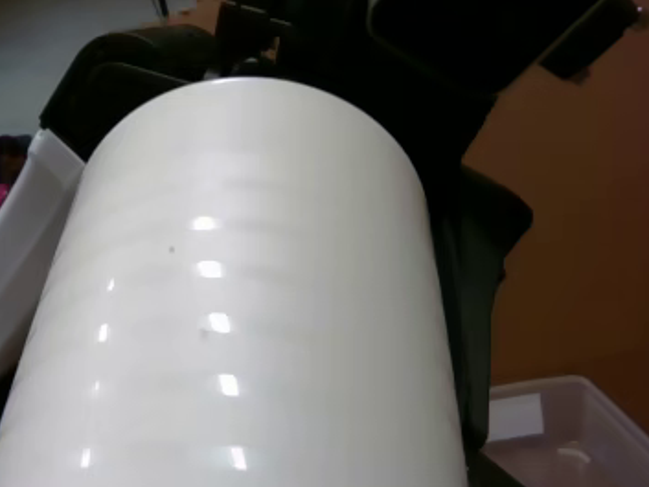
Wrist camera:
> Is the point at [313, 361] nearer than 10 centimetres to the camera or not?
yep
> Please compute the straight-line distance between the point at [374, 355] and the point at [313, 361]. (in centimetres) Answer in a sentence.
The point at [374, 355] and the point at [313, 361] are 1 centimetre apart.
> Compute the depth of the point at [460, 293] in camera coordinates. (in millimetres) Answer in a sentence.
Along the camera's viewing axis, the point at [460, 293] is 141 millimetres out.
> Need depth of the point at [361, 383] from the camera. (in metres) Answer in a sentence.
The point at [361, 383] has a depth from the camera of 0.07 metres.
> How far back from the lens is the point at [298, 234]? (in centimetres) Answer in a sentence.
The range from the camera to the point at [298, 234] is 8 centimetres.
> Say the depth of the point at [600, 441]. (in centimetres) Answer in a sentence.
The distance from the camera to the point at [600, 441] is 78 centimetres.
